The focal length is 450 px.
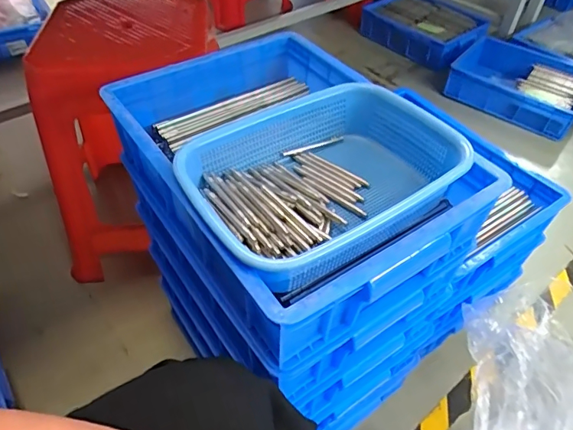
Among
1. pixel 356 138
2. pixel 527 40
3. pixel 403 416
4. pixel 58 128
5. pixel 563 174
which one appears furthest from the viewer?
pixel 527 40

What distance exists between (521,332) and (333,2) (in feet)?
4.49

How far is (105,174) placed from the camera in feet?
3.69

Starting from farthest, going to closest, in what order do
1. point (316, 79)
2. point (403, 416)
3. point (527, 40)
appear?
point (527, 40) → point (403, 416) → point (316, 79)

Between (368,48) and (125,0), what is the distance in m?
1.08

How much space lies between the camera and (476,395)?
756 millimetres

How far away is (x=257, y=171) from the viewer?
0.53 meters

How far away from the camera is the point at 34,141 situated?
4.205 ft

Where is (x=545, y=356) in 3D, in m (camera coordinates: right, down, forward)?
(0.473, 0.258, 0.818)

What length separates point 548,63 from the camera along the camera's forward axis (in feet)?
4.86

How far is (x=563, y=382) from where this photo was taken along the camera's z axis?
0.78 meters

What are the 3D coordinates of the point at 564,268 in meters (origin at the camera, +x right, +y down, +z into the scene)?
(0.627, 0.120, 1.012)

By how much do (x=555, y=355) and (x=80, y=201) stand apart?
0.93 meters

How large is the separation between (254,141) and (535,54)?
4.503 feet

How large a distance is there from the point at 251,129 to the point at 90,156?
691 mm

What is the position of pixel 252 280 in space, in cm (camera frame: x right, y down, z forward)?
(-2.9, 5.5, 37.5)

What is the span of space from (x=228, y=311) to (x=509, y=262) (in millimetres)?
526

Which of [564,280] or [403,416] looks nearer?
[403,416]

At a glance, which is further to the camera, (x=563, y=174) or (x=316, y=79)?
(x=563, y=174)

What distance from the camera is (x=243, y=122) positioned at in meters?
0.52

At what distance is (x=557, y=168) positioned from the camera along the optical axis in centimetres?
127.1

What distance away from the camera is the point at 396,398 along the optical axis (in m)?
0.87

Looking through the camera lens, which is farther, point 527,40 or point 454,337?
point 527,40
